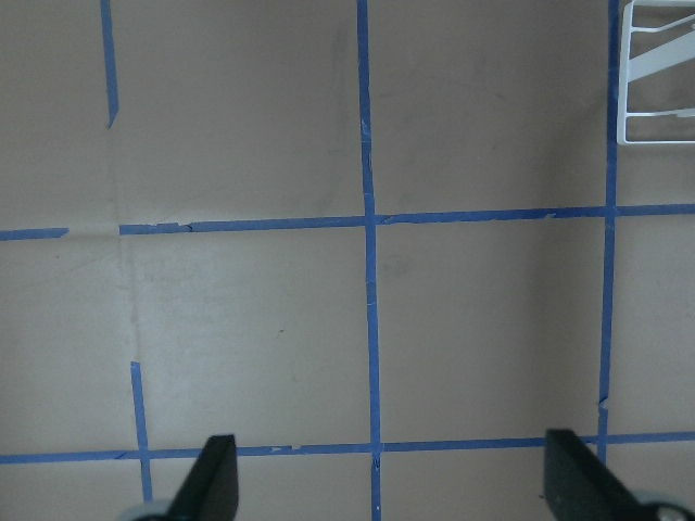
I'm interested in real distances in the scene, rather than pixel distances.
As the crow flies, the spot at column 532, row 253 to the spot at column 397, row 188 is 0.15 m.
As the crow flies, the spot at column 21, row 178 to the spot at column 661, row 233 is 0.64 m.
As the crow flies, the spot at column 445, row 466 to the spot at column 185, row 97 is 0.46 m.
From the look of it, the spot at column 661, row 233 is 0.50 m from the camera.
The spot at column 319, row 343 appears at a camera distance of 0.52 m.
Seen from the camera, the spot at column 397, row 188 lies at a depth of 0.50 m.
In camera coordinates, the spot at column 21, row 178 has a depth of 0.50 m.
